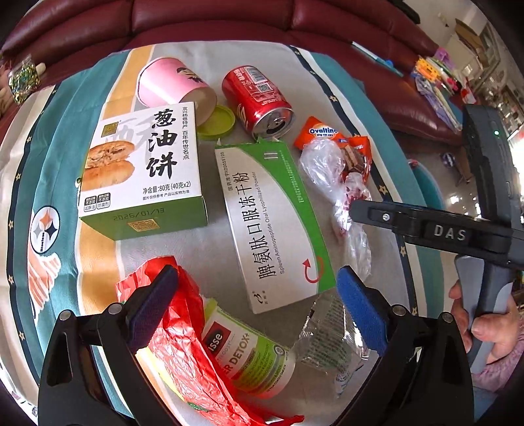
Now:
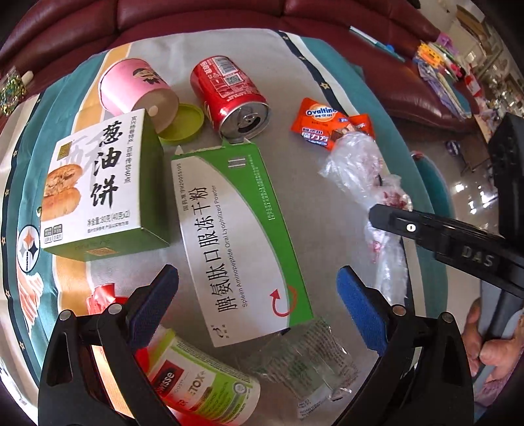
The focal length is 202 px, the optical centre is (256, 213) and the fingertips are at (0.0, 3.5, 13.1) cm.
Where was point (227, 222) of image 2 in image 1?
[266, 202]
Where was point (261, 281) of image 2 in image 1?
[295, 251]
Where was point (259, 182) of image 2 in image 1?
[290, 172]
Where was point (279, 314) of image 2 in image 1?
[310, 280]
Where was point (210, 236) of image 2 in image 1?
[252, 212]
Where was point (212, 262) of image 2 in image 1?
[254, 234]
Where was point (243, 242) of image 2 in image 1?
[280, 219]
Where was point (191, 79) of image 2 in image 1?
[222, 84]
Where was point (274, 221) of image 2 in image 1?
[303, 203]
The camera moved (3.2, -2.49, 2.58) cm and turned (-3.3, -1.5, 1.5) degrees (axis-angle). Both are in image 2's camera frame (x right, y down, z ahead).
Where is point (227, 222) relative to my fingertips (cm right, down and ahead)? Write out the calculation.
Same point in image 1: (266, 202)
Lens distortion: small
With the camera's turn undone = (266, 202) rotated by (3.3, 1.5, -1.5) degrees = (271, 190)
Disparity in x = 271 − 227 = 44 px
Pixels from centre = 271 − 256 = 15 px
Depth = (focal length × move right − pixels from centre × move ahead) ÷ disparity = (202 × 3.2 − 15 × 2.58) ÷ 44 = (646.4 − 38.7) ÷ 44 = 607.7 ÷ 44 = 13.8 cm
Right of the camera = (x − centre x) × depth ÷ focal length = (227 − 256) × 13.8 ÷ 202 = -2.0 cm
Down from the camera = (y − centre y) × depth ÷ focal length = (222 − 213) × 13.8 ÷ 202 = 0.6 cm
From the fingertips = (right, down, depth) − fingertips = (-2.0, 0.6, 13.8) − (0.0, 3.5, 13.1) = (-2.0, -2.9, 0.7) cm
Would the fingertips close on that exact spot? no
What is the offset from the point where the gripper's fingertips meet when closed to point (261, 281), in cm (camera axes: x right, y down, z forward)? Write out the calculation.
Same point in image 1: (295, 251)
Lens distortion: small
With the camera's turn undone = (295, 251) rotated by (3.3, 1.5, -1.5) degrees = (301, 238)
Disparity in y = 238 − 281 = -43 px
Pixels from centre = 238 − 213 = 25 px
Depth = (focal length × move down − pixels from centre × move ahead) ÷ disparity = (202 × (-2.49) − 25 × 2.58) ÷ (-43) = (-502.98 − 64.5) ÷ (-43) = -567.48 ÷ (-43) = 13.2 cm
Right of the camera ≈ 0.4 cm
Down from the camera ≈ 4.7 cm
From the fingertips = (right, down, depth) − fingertips = (0.4, 4.7, 13.2) − (0.0, 3.5, 13.1) = (0.4, 1.2, 0.1) cm
Would the fingertips close on that exact spot? maybe
